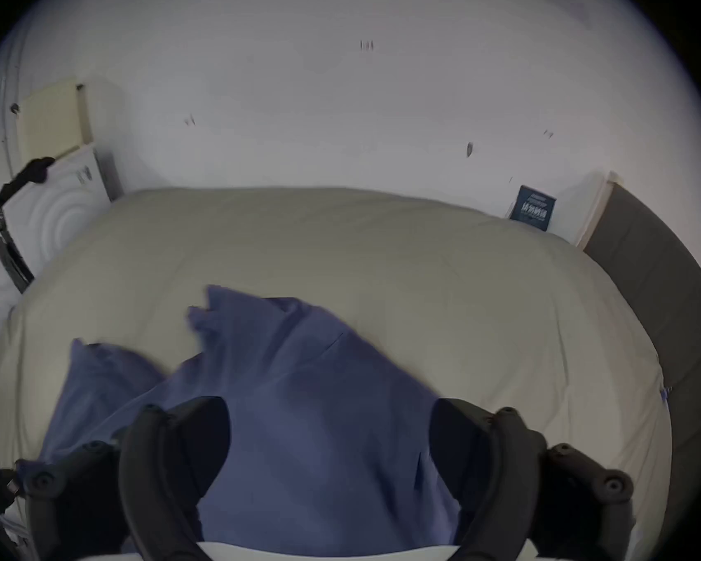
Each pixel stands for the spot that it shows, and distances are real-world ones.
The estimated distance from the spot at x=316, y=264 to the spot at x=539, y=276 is 0.488 metres.
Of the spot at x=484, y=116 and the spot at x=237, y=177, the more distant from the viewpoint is the spot at x=237, y=177.
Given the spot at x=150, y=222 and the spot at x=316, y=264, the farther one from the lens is the spot at x=150, y=222.
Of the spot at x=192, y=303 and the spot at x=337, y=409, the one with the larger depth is the spot at x=192, y=303.
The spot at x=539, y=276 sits 0.423 metres from the camera.
